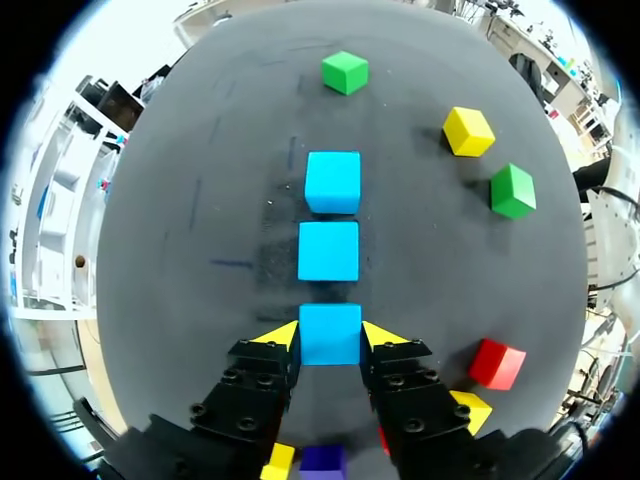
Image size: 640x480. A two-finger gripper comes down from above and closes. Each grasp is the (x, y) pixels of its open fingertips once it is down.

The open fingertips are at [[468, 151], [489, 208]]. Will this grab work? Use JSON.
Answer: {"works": false, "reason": "finger_hits_object"}

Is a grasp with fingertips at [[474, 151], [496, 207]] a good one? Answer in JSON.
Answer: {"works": false, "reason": "finger_hits_object"}

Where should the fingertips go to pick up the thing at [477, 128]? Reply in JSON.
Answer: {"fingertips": [[447, 112], [482, 168]]}

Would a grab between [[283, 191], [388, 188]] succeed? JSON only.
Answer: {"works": true}

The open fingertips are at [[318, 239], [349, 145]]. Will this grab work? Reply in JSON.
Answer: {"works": false, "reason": "blocked"}

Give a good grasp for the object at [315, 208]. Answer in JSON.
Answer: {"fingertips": [[296, 189], [374, 190]]}

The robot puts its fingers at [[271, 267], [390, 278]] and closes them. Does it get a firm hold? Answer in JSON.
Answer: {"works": true}

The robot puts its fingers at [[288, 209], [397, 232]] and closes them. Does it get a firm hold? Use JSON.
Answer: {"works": false, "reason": "slips"}

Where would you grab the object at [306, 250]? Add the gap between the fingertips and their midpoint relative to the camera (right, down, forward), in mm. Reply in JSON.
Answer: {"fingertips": [[288, 256], [374, 255]], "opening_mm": 52, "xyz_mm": [1, 7, 127]}

